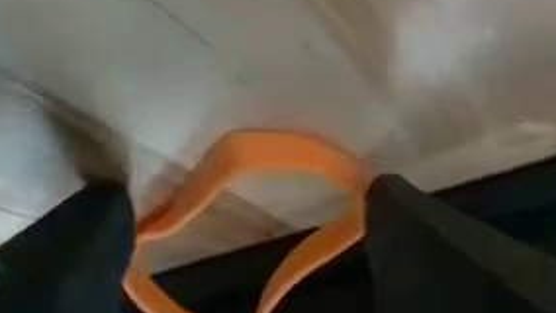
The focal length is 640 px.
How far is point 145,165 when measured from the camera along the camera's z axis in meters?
0.094

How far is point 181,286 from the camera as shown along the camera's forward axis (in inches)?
5.79

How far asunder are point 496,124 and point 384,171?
0.066ft

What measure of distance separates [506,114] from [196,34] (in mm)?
56

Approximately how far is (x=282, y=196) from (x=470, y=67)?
4.4cm

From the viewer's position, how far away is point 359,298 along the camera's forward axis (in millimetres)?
140

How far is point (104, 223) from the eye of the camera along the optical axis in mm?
86

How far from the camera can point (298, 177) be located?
109mm

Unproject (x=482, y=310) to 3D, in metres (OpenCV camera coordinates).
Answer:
(0.023, 0.017, 0.077)

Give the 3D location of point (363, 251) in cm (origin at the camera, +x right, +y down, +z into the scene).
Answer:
(1.7, 2.0, 13.9)

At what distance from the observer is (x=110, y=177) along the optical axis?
0.313ft

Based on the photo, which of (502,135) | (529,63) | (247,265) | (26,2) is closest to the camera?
(26,2)

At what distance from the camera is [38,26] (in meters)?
0.058

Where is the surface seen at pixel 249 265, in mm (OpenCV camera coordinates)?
(-7, 23, 142)

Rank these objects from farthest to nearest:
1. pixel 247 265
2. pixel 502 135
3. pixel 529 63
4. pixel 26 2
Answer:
1. pixel 247 265
2. pixel 502 135
3. pixel 529 63
4. pixel 26 2

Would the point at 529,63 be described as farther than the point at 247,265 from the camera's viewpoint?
No

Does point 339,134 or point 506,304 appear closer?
point 506,304

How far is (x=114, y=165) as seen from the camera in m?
0.092

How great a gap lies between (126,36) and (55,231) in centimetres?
3.0

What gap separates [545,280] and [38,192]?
6.8cm

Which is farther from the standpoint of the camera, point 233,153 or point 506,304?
point 233,153

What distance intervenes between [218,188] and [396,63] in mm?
37

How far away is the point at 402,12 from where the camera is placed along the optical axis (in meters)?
0.072
